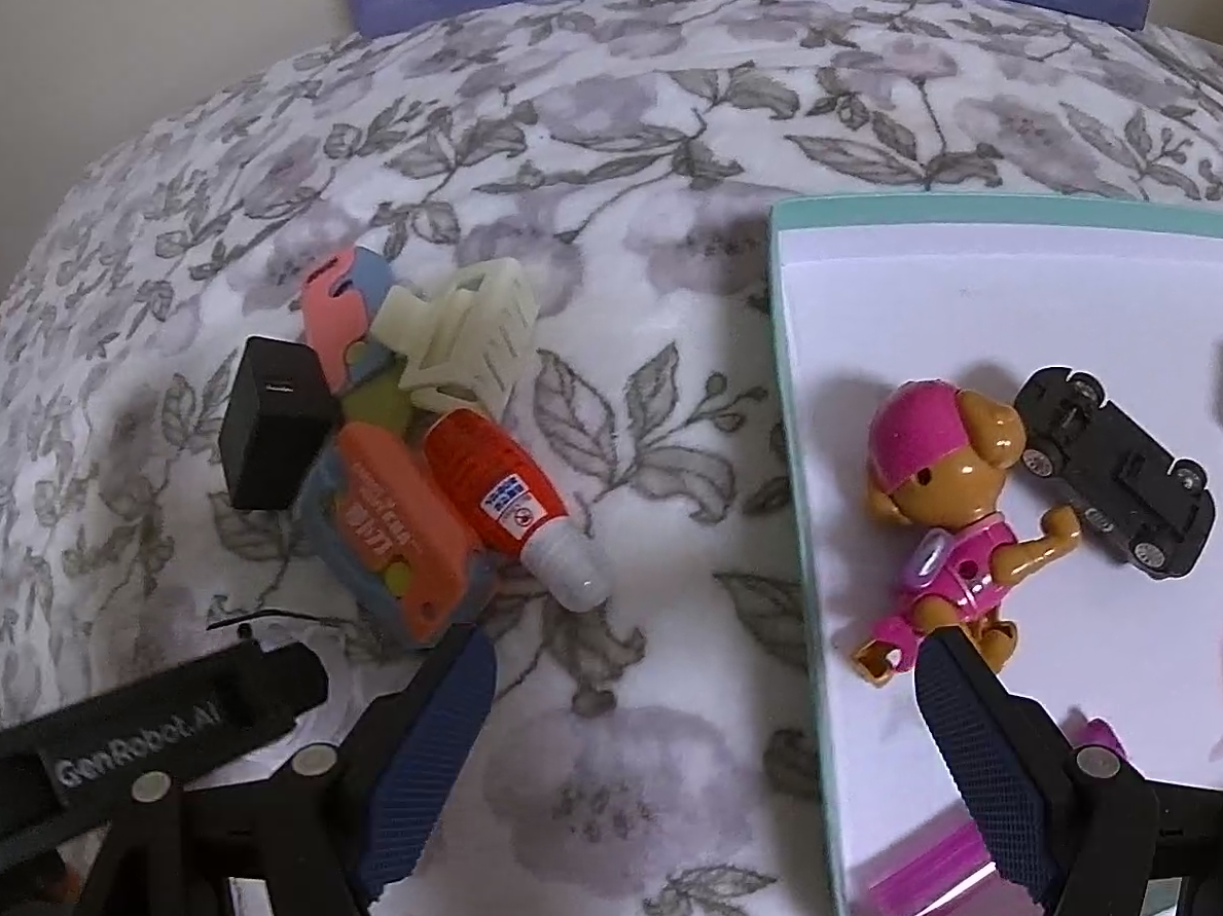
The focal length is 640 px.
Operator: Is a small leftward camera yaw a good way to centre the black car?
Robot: no
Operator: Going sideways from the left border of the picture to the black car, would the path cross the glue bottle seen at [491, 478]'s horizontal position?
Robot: yes
